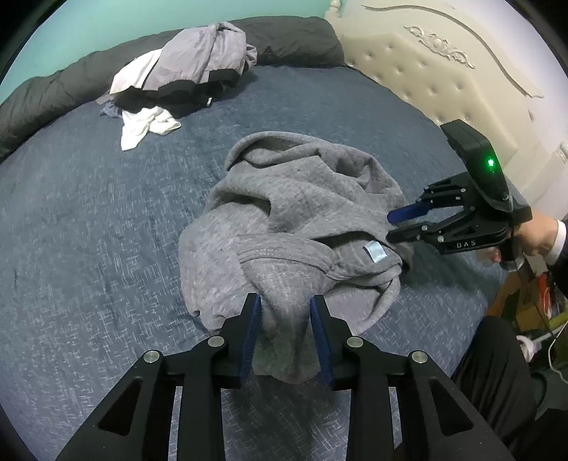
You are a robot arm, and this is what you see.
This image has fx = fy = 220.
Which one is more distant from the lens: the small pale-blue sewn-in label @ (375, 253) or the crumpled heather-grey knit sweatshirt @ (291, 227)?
For the small pale-blue sewn-in label @ (375, 253) versus the crumpled heather-grey knit sweatshirt @ (291, 227), the deeper object is the small pale-blue sewn-in label.
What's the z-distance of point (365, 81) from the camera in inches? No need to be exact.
The distance between the lens and point (365, 81) is 32 inches.
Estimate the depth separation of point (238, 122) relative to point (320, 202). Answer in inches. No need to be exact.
The additional distance from the camera to point (238, 122), beyond point (320, 202), is 9 inches.
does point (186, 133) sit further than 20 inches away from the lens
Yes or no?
no
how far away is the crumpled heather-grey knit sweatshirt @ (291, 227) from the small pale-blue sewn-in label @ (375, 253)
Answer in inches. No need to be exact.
distance from the small pale-blue sewn-in label @ (375, 253) to the crumpled heather-grey knit sweatshirt @ (291, 227) is roughly 4 inches
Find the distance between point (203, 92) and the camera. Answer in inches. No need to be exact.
The camera sees point (203, 92) at a depth of 17 inches.
